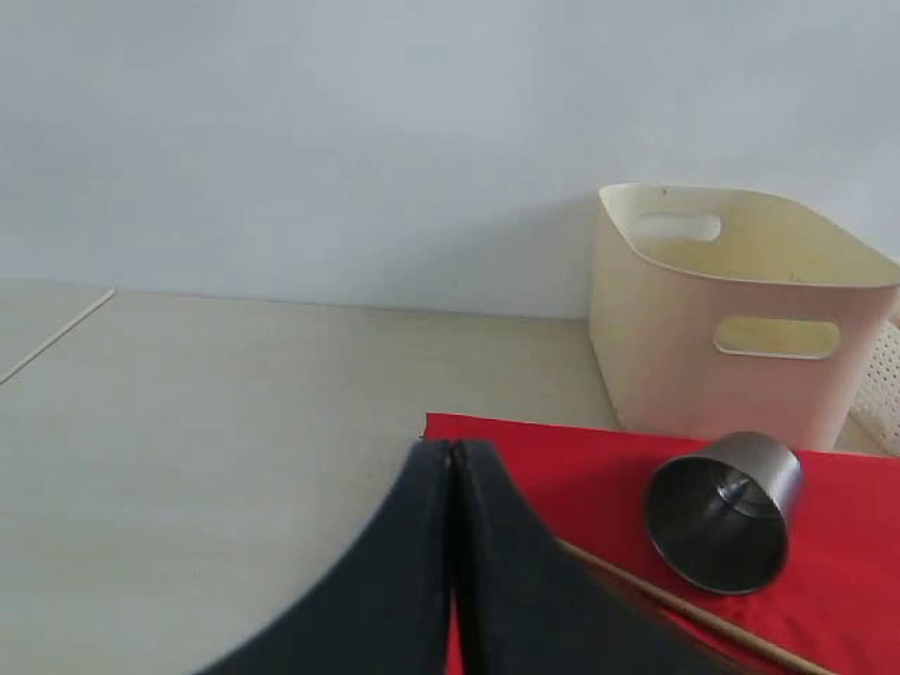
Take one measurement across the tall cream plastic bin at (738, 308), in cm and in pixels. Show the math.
Real size ~ 21.9 cm
Opposite edges: (592, 302), (879, 329)
Size in the image = sqrt((879 - 592)**2 + (329 - 302)**2) = 288 px
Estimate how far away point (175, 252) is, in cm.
68.2
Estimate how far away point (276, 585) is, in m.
0.37
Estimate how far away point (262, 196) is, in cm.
65.1
